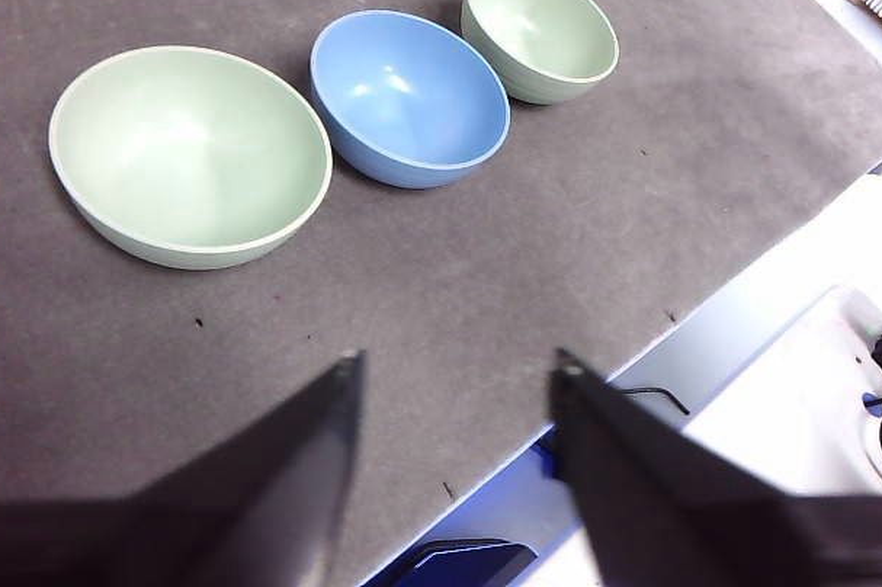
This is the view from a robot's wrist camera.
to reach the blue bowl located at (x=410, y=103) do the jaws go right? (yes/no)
No
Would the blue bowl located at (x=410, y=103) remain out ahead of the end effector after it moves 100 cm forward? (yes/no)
No
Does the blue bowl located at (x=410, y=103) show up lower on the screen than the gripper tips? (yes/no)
No
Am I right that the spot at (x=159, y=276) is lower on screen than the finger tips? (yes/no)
No
